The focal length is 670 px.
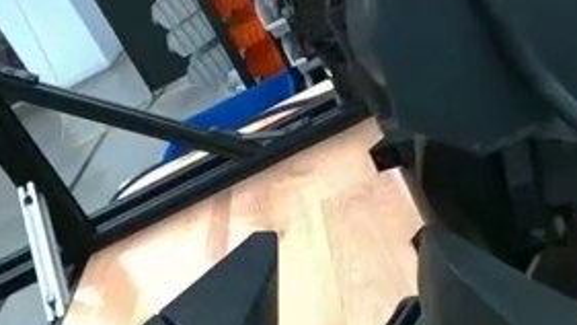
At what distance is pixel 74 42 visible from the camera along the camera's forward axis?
4.969 meters

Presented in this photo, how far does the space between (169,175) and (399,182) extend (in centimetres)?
31.4

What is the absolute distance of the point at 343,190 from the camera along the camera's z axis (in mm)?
593

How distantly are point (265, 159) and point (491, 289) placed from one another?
24.98 inches

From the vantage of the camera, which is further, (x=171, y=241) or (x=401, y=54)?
(x=171, y=241)

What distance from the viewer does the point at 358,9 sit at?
17.6 centimetres

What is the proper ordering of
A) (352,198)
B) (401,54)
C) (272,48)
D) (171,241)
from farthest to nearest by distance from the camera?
1. (272,48)
2. (171,241)
3. (352,198)
4. (401,54)

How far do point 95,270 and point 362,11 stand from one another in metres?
0.591

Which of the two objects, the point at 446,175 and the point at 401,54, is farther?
the point at 446,175

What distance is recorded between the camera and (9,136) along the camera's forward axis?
690 mm

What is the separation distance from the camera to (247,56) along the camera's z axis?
264.3 centimetres

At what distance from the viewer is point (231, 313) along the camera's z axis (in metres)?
0.074

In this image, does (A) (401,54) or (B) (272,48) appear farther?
(B) (272,48)

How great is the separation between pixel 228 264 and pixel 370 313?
0.357 metres

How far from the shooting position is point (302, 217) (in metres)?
0.587

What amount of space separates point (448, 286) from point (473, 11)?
3.87 inches

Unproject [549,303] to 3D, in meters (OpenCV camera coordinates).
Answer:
(0.030, 0.016, 0.078)

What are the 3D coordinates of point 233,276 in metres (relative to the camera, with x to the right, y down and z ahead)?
(-0.007, 0.015, 0.086)

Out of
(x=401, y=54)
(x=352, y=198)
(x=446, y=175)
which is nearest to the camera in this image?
(x=401, y=54)

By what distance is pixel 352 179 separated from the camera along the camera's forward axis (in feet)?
1.981

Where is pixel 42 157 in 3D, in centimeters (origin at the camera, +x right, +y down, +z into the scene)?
(-26.4, -0.6, 71.2)

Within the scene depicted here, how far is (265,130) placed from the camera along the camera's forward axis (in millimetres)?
740

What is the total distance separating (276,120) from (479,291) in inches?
27.80
